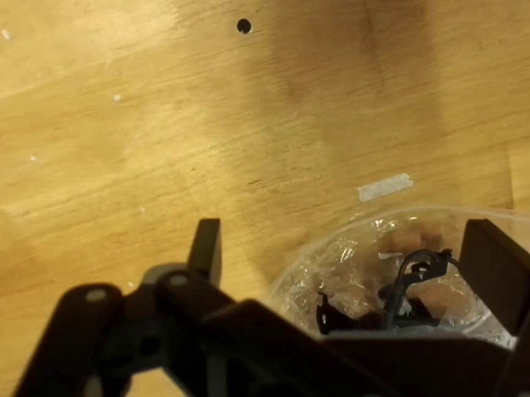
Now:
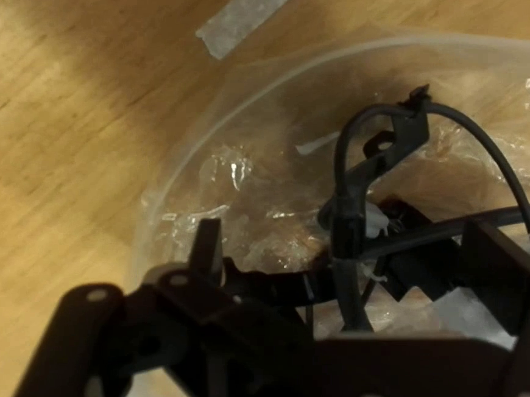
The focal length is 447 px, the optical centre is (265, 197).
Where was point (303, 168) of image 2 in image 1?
[377, 265]
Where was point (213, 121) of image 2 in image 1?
[346, 226]
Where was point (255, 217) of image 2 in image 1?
[343, 280]
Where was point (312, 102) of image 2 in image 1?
[395, 235]
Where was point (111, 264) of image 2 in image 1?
[262, 274]
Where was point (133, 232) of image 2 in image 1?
[281, 263]
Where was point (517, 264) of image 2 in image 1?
on the gripper
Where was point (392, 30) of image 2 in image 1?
[444, 217]
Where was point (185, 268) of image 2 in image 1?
on the gripper
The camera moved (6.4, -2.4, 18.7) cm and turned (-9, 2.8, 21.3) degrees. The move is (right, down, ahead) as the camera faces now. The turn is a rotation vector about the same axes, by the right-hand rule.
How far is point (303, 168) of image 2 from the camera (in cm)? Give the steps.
Match in image 1: (377, 265)
Lens distortion: small
With the camera's turn undone = (377, 265) rotated by (9, -2.8, -21.3) degrees = (358, 155)
Disparity in x = 358 - 303 = 55 px
Pixels from centre = 358 - 265 = 93 px
Depth = (focal length * move right - pixels from centre * move ahead) / disparity = (447 * 6.4 - 93 * 18.7) / 55 = (2860.8 - 1739.1) / 55 = 1121.7 / 55 = 20.4 cm
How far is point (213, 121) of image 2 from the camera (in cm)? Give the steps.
Match in image 1: (346, 226)
Lens distortion: small
With the camera's turn undone = (346, 226) rotated by (9, -2.8, -21.3) degrees = (317, 130)
Disparity in x = 317 - 213 = 104 px
Pixels from centre = 317 - 265 = 52 px
Depth = (focal length * move right - pixels from centre * move ahead) / disparity = (447 * 6.4 - 52 * 18.7) / 104 = (2860.8 - 972.4) / 104 = 1888.4 / 104 = 18.2 cm
